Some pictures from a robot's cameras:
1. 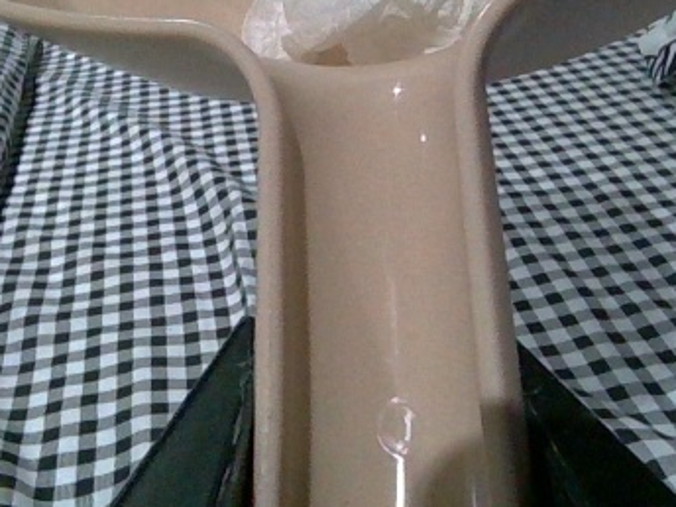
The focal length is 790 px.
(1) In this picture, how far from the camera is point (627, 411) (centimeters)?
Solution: 45 centimetres.
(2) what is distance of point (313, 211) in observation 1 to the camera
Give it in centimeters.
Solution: 10 centimetres.
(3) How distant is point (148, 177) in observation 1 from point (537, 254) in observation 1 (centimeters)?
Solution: 34 centimetres.
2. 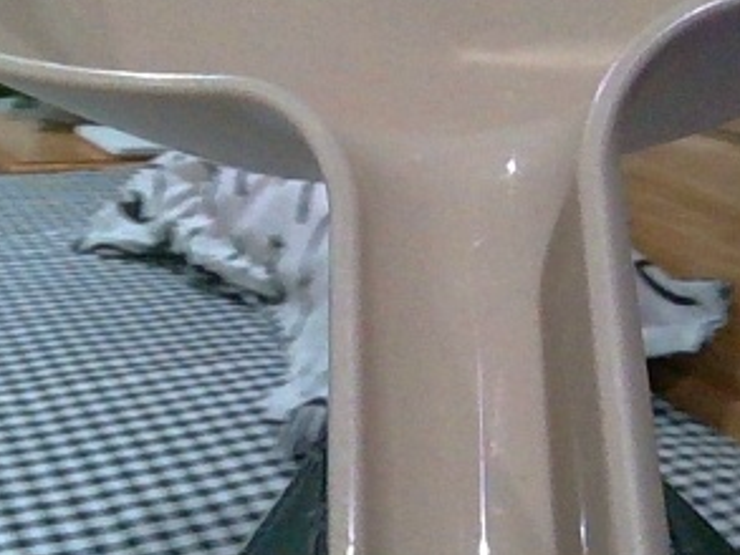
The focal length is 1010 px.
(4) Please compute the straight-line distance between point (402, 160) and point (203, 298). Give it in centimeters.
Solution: 98 centimetres.
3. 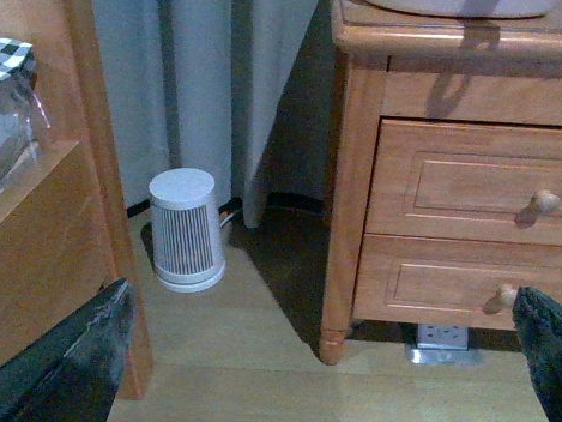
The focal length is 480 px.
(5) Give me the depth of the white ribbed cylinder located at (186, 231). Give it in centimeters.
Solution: 81 centimetres.
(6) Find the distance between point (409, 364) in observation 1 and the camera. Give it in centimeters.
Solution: 9 centimetres.
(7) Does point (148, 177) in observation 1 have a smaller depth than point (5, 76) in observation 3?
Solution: No.
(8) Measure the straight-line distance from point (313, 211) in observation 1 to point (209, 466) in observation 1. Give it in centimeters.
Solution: 4 centimetres.
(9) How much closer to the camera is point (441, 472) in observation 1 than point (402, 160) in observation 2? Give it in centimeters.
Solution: 3 centimetres.
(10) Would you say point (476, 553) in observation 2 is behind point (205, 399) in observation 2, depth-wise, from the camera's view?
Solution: No.
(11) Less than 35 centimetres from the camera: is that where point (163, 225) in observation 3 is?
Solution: No.
